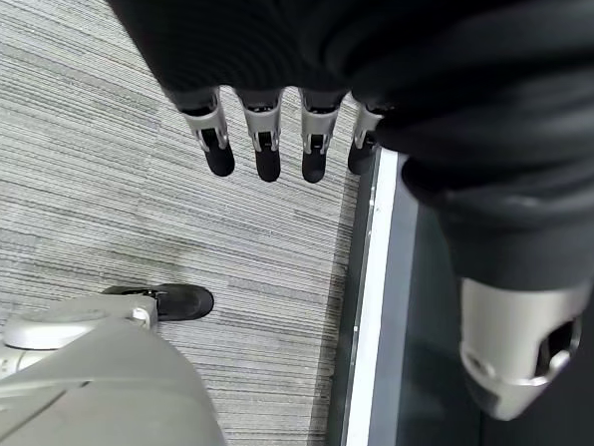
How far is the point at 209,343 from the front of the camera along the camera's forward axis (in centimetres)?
60.8

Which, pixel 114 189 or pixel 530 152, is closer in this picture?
pixel 530 152

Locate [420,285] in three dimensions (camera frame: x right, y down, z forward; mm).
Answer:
(261, 133, 639)

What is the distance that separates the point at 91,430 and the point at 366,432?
0.57 m

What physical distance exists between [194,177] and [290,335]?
390 mm

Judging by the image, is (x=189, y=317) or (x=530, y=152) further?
(x=189, y=317)

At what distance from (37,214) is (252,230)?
36.4cm

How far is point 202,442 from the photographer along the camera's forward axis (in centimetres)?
10.8

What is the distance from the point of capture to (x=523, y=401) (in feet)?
0.19

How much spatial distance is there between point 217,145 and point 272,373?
1.966 feet

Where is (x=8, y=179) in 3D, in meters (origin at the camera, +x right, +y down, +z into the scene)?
(-0.470, -0.070, 0.543)

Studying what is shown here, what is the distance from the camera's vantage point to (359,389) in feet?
1.78

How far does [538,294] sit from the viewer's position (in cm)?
4.7

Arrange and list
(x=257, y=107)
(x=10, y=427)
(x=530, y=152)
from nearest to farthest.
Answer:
(x=530, y=152), (x=10, y=427), (x=257, y=107)

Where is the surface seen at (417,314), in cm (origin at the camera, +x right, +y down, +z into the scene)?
(25.0, 19.0, 62.3)

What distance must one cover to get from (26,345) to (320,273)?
1.825 ft

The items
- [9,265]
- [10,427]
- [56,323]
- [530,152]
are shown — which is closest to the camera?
[530,152]

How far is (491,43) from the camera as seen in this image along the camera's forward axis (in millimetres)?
41

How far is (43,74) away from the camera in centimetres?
59.1

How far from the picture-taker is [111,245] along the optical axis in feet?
1.90

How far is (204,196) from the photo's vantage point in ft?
2.16

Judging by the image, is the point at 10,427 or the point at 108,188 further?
the point at 108,188

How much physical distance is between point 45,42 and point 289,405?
0.83 metres
